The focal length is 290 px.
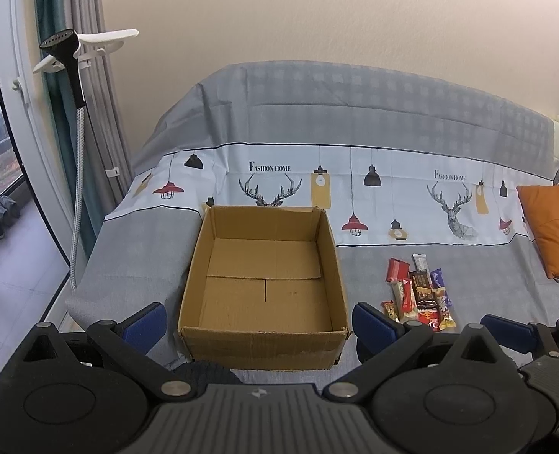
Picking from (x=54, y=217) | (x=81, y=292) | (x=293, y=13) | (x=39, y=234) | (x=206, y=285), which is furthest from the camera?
(x=39, y=234)

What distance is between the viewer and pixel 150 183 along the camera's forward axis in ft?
2.320

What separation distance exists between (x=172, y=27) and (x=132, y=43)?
0.180 m

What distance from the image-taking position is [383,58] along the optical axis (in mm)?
841

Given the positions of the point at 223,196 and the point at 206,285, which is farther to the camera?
the point at 223,196

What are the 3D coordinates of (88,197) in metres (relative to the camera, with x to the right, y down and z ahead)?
(-0.694, -0.116, 0.867)

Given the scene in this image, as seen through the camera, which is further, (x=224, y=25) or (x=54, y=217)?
(x=54, y=217)

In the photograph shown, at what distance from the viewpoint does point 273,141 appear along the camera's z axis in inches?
33.38

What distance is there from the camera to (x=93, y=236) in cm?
97.8

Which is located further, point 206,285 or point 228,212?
point 228,212

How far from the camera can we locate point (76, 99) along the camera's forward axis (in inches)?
24.79

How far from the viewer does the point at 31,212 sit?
1750mm

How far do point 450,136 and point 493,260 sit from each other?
44.1cm

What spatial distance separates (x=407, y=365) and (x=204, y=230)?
59.2 cm

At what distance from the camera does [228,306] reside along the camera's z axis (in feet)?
1.917

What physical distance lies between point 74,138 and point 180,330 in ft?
2.489

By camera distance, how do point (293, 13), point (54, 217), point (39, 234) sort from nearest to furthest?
point (293, 13) → point (54, 217) → point (39, 234)

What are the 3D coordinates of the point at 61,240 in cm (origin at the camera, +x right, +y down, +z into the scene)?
(-96.5, 4.9, 99.7)

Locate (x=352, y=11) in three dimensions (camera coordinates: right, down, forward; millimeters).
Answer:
(262, -745, 753)

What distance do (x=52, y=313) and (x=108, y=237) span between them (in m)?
1.065

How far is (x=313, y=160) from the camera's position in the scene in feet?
2.809

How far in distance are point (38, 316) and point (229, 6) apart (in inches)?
67.90

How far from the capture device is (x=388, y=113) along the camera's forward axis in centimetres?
82.0
